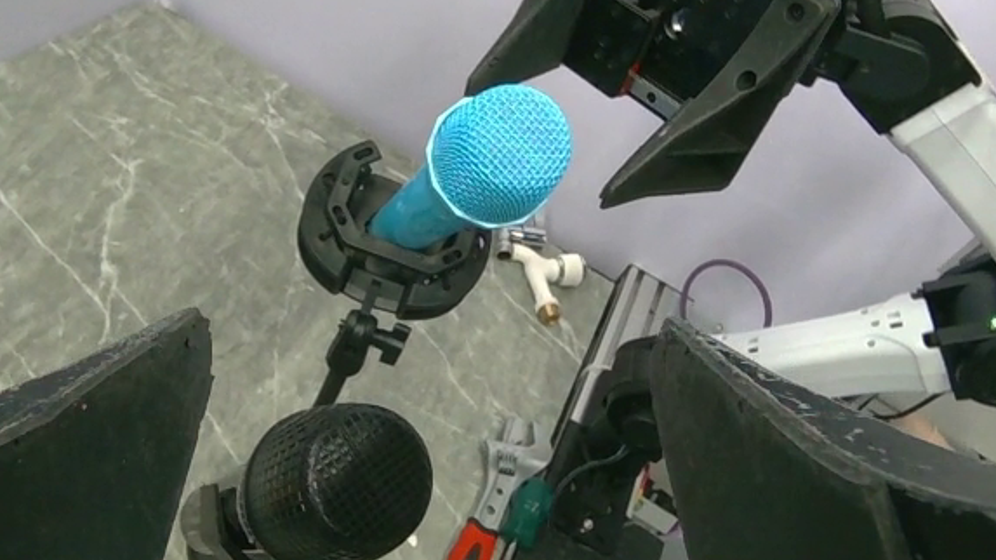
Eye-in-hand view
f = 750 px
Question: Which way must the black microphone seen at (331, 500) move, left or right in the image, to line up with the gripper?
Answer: Right

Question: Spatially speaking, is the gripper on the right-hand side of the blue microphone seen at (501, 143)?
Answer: No

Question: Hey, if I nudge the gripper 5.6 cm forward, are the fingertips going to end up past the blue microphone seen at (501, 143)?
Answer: No

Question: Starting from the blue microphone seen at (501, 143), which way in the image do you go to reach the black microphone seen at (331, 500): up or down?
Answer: Down

